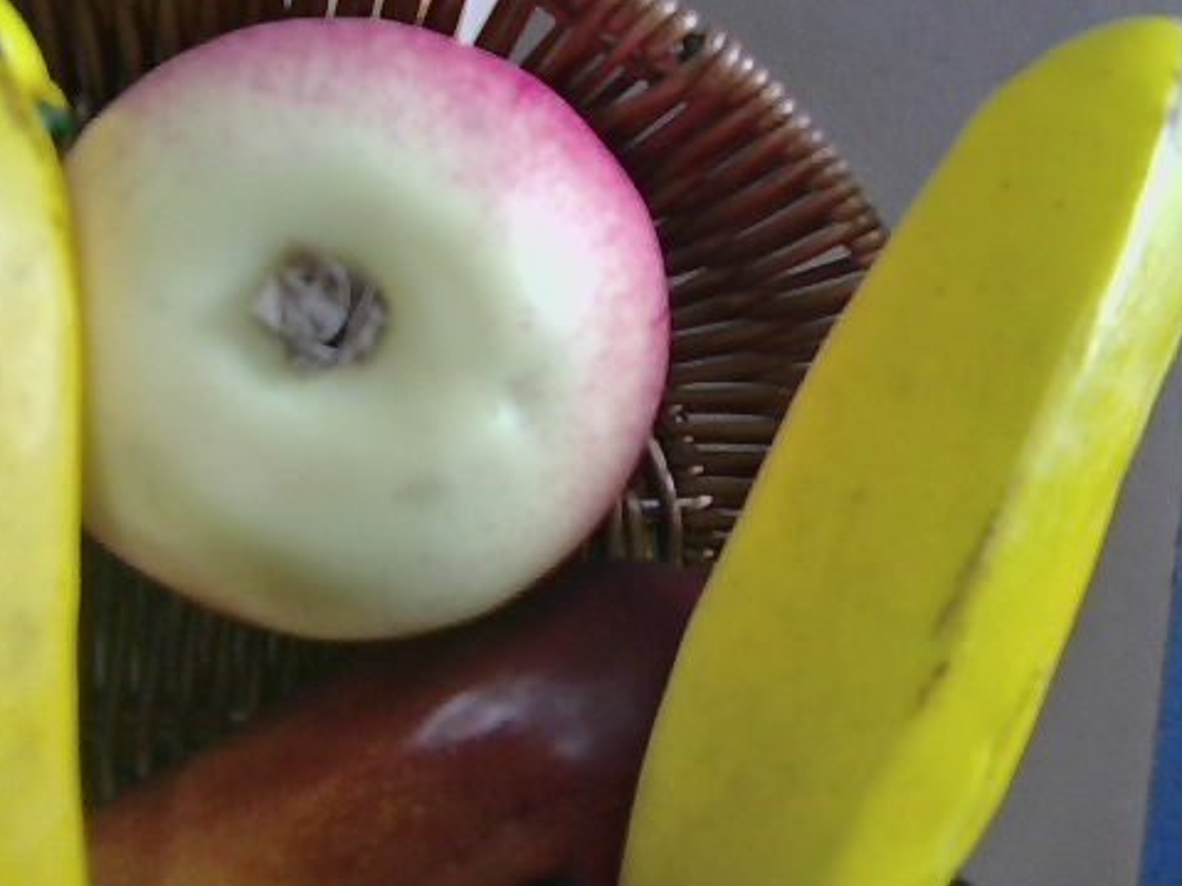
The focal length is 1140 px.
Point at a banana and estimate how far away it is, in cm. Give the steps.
Position in the image: (872, 645)
Edge pixels: (784, 425), (1100, 546)
Size in the image = sqrt((1100 - 784)^2 + (546 - 425)^2) = 338 px
Real size: about 3.1 cm
Depth = focal length * real size / size in the image = 1140 * 3.1 / 338 = 10.5 cm
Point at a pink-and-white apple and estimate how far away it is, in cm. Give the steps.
Position in the image: (373, 282)
Edge pixels: (354, 22), (389, 635)
Size in the image = sqrt((389 - 354)^2 + (635 - 22)^2) = 614 px
Real size: about 7.2 cm
Depth = focal length * real size / size in the image = 1140 * 7.2 / 614 = 13.4 cm
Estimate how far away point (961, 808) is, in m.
0.10
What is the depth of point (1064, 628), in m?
0.10
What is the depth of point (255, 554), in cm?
12.5
